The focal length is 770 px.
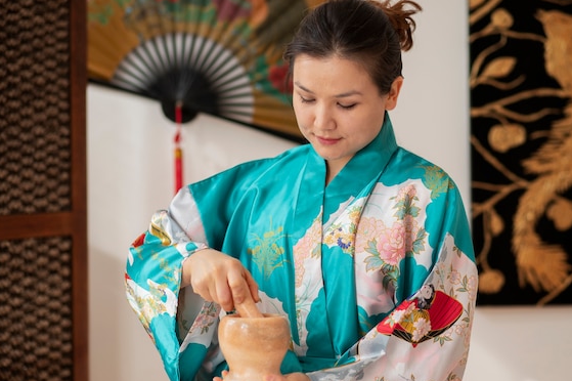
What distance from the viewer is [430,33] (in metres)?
3.06

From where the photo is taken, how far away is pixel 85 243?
2.37 metres

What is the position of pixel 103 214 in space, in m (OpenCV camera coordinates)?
(-0.70, 0.09, 2.98)

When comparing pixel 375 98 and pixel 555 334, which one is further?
pixel 555 334

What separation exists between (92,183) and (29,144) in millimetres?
669

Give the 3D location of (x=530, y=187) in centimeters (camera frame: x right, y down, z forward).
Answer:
(98, -1, 307)

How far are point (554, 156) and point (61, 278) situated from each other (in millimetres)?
1940

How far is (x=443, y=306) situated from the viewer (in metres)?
1.23

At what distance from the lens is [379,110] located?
1.25 m

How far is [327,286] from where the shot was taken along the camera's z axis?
1300 millimetres

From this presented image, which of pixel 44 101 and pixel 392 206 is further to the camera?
pixel 44 101

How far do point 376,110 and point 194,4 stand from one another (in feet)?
6.10

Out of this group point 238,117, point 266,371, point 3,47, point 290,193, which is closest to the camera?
point 266,371

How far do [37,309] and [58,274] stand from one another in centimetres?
12

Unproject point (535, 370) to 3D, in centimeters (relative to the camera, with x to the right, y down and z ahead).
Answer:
(101, 73, 311)

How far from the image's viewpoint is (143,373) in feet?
9.87

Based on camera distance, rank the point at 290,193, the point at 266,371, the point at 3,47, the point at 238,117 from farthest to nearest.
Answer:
1. the point at 238,117
2. the point at 3,47
3. the point at 290,193
4. the point at 266,371

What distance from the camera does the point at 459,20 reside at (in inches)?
121

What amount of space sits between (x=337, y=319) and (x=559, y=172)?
2.08 m

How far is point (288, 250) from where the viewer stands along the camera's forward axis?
134 cm

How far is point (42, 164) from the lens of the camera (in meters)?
2.32

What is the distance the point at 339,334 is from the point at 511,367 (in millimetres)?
2062

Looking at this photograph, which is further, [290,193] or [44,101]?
[44,101]
